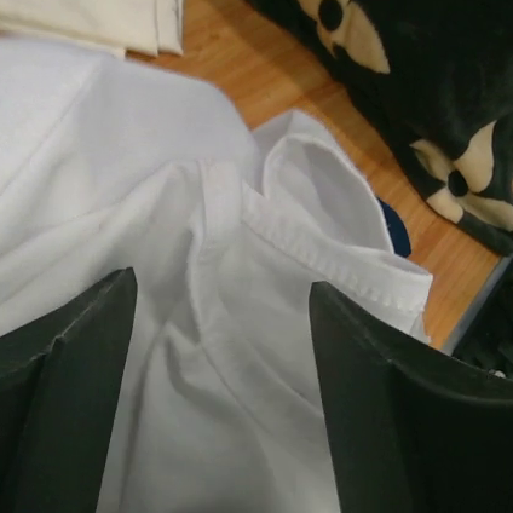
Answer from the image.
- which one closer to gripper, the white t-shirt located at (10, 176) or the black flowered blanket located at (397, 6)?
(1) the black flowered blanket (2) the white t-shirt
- 2
